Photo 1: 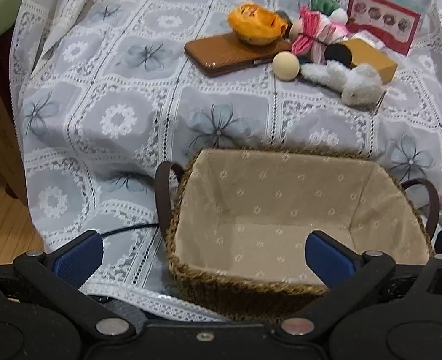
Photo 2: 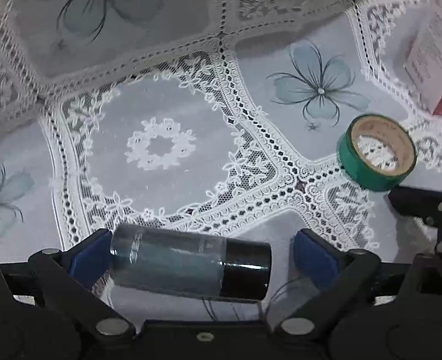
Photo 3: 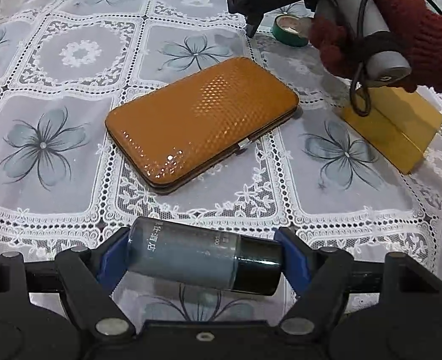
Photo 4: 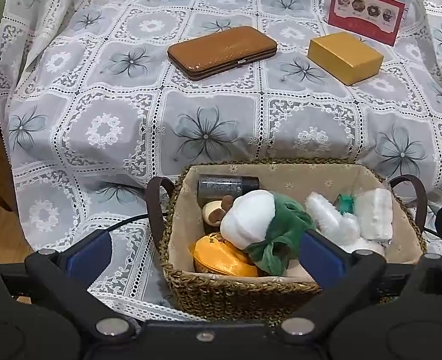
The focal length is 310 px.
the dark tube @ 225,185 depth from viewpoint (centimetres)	35.5
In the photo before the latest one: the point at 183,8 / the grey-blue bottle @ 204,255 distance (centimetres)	34.4
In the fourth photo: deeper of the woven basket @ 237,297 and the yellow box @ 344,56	yellow box
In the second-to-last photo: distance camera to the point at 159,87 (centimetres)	26.6
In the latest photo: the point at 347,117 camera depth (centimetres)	35.2
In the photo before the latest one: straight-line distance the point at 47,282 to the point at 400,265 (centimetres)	11.5
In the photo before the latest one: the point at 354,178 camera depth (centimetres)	23.7
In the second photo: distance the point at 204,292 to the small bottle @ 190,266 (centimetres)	1.4
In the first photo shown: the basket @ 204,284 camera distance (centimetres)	21.9
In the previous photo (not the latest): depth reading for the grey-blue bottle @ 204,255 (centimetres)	13.3
